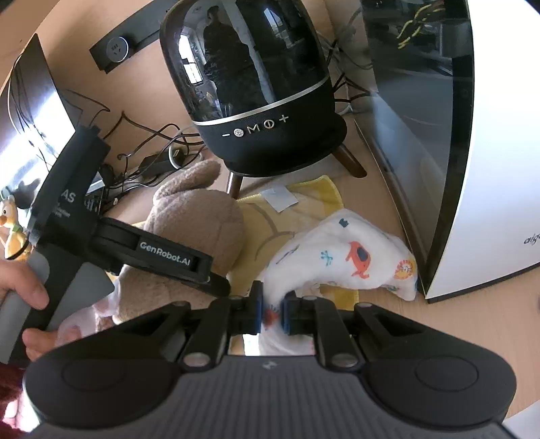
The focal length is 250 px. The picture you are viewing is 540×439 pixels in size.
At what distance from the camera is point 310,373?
0.051m

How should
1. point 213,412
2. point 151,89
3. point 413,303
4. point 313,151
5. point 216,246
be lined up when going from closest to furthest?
point 213,412, point 413,303, point 216,246, point 313,151, point 151,89

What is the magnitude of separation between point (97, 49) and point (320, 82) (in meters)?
0.506

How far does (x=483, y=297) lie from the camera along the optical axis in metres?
0.172

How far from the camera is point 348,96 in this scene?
417mm

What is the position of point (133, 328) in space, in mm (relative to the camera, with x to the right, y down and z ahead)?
(-43, 32, 66)

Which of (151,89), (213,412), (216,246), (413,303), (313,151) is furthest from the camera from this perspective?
(151,89)

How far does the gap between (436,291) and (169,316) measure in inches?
7.82

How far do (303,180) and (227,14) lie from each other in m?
0.252

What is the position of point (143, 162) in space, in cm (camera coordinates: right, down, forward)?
(-32.2, -16.4, 56.7)

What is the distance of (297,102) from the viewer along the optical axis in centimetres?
25.1

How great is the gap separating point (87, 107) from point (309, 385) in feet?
2.344

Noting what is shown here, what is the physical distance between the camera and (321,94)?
0.861 feet

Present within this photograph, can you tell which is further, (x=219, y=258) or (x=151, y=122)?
(x=151, y=122)

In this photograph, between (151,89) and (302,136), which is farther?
(151,89)

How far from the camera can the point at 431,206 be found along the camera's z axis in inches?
5.90

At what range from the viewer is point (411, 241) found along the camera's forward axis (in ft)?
0.723

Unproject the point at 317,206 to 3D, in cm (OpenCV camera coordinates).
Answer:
(5.9, -2.8, 32.4)

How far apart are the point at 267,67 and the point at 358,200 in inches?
7.72

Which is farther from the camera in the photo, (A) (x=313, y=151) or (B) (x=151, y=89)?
(B) (x=151, y=89)

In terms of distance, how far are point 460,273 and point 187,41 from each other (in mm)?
345

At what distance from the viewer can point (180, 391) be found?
0.043 m

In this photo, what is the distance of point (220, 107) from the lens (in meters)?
0.258
